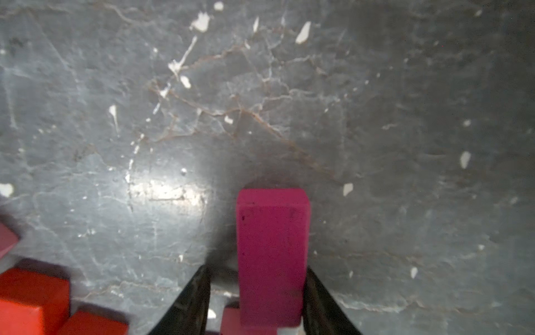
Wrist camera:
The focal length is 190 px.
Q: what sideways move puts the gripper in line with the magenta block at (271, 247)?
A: Best guess: 0.5 centimeters to the right.
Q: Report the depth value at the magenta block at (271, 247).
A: It's roughly 7.5 centimeters from the lens.
